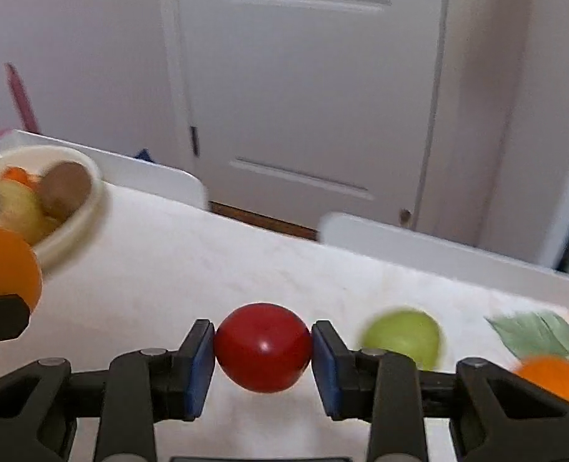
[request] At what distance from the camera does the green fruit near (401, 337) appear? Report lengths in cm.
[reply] 24.2 centimetres, roughly.
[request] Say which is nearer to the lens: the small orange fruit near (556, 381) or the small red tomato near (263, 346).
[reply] The small red tomato, by the look of it.
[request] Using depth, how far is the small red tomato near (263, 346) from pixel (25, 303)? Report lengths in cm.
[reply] That's roughly 10.5 centimetres.
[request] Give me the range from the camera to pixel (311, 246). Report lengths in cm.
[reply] About 36.6 centimetres.
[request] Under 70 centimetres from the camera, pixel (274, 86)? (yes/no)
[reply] no
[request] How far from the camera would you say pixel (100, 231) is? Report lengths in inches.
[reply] About 15.3 inches.
